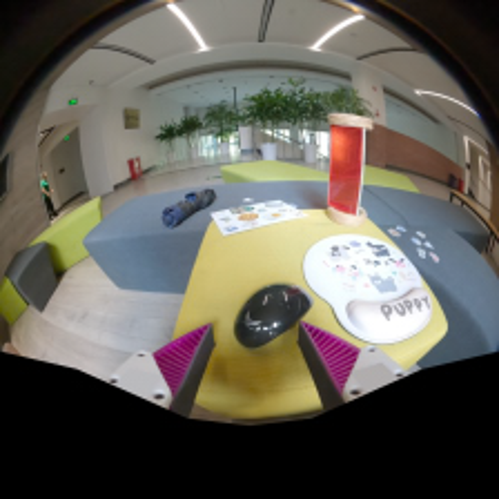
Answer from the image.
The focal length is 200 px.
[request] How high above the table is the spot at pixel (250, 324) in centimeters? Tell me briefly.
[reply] It's 2.4 centimeters up.
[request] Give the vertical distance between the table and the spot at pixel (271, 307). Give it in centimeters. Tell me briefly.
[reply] Its height is 2.9 centimeters.
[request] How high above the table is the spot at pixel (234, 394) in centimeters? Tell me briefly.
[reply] Its height is 0.0 centimeters.
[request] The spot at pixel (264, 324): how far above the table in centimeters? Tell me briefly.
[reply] It's 2.5 centimeters up.
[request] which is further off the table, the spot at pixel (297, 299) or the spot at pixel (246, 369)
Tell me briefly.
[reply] It's the spot at pixel (297, 299).
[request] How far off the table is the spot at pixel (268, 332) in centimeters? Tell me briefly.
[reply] Its height is 2.0 centimeters.
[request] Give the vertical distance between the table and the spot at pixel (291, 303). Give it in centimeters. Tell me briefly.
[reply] It's 2.5 centimeters up.
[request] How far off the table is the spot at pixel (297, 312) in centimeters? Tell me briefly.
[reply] It's 1.8 centimeters up.
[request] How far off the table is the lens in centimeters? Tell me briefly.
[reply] It's 20.1 centimeters up.
